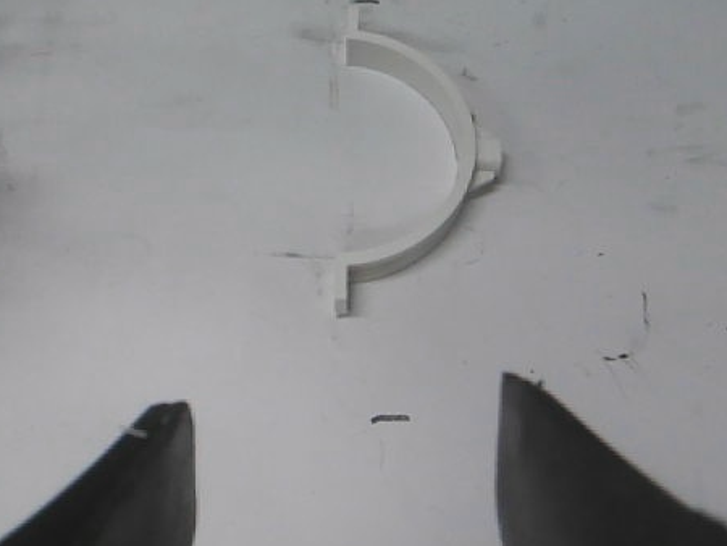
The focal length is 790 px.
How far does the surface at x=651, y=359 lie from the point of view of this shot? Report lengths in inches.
13.3in
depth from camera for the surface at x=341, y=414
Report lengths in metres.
0.325m
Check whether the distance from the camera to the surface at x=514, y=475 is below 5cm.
no
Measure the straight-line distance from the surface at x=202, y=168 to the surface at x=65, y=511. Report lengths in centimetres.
29.5cm
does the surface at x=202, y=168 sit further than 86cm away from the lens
no
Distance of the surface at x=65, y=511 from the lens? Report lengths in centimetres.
8.4cm
